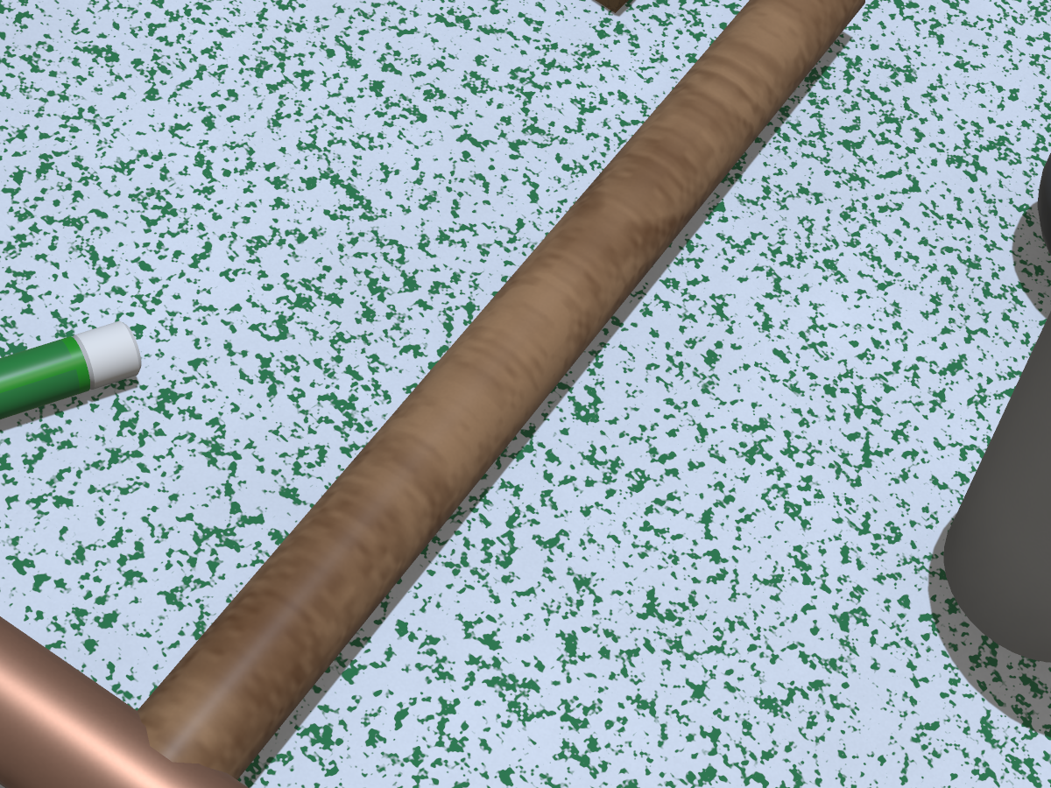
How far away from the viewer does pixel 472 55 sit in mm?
596

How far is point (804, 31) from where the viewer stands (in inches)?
23.24

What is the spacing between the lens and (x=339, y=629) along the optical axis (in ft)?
1.548

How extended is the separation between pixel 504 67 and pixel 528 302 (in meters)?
0.098

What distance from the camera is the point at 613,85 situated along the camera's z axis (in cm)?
59.9

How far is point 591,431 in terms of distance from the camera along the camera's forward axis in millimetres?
536

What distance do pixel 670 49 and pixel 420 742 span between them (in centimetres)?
21.9

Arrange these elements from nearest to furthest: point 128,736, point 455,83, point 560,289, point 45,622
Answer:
1. point 128,736
2. point 45,622
3. point 560,289
4. point 455,83

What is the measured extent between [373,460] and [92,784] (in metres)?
0.096

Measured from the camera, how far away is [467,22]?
602 millimetres

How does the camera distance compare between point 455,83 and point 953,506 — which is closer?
point 953,506

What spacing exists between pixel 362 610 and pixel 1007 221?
0.222 metres

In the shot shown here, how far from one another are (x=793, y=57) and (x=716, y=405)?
10.1 cm

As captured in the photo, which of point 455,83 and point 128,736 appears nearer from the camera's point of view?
point 128,736

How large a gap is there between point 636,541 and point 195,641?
0.104m

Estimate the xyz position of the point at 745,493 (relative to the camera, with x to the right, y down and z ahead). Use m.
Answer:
(0.052, 0.023, 0.534)

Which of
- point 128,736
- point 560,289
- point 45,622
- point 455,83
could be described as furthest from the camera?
point 455,83

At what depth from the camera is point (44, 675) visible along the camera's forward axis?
44.7 centimetres

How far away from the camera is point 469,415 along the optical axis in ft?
1.646

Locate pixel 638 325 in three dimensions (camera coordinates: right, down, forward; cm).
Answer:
(2.8, -1.7, 55.6)

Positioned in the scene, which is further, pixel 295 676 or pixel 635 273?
pixel 635 273

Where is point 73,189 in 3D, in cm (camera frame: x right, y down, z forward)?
(-10.9, -4.9, 54.7)

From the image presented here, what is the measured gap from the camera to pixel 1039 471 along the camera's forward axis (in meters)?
0.475
